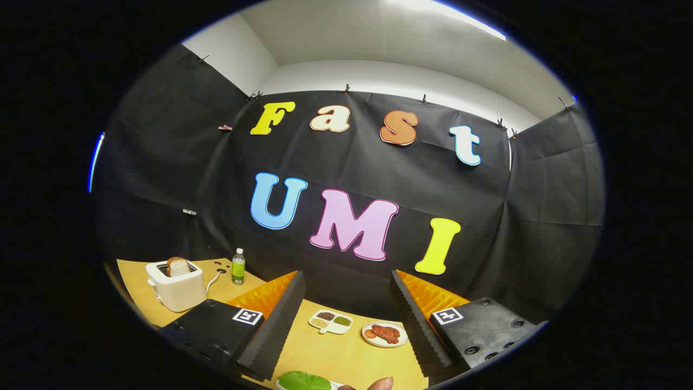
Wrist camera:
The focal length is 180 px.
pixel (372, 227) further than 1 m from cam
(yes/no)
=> no
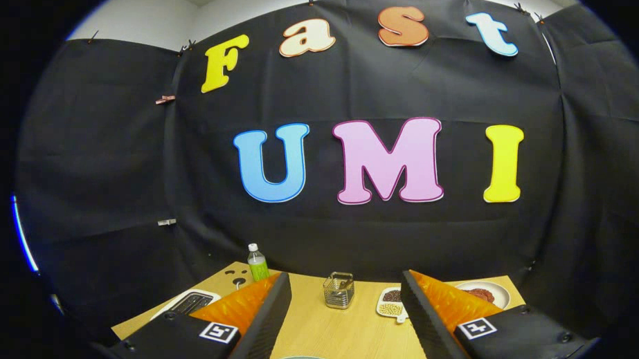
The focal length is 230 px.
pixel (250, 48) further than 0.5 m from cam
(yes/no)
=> yes
